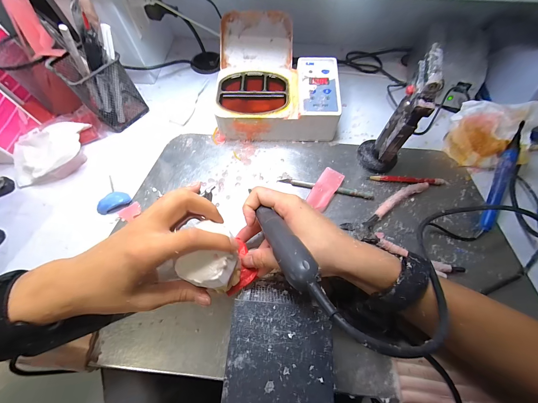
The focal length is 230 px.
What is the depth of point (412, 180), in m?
0.332
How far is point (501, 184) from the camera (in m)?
0.308
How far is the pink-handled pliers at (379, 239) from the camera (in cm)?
30.1
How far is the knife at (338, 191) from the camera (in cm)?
33.3
